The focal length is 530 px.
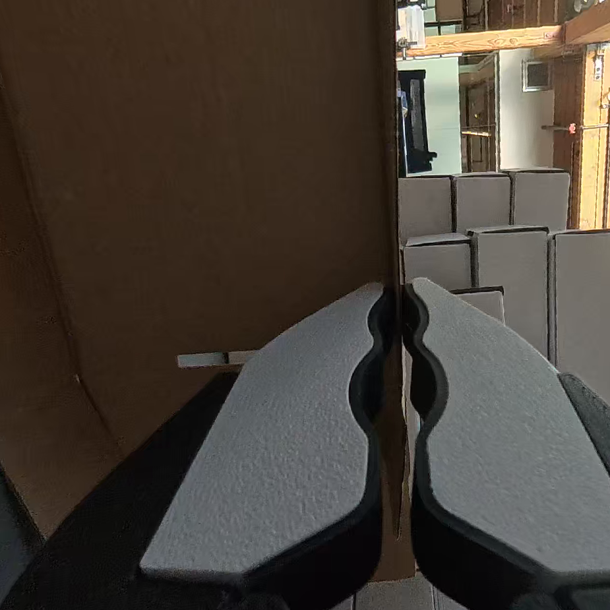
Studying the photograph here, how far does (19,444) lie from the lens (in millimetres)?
151

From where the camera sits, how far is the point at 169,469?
0.081m

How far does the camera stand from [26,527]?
0.152m

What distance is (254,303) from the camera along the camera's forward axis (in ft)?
0.513

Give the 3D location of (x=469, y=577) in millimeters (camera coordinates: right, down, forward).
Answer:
(23, 36, 67)

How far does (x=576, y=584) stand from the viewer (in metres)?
0.057

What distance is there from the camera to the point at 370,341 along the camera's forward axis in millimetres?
102

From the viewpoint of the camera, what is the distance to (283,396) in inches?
3.63

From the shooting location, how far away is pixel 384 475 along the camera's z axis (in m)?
0.150

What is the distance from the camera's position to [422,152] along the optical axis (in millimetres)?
2384

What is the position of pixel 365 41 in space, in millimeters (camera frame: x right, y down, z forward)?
(16, -61, 124)
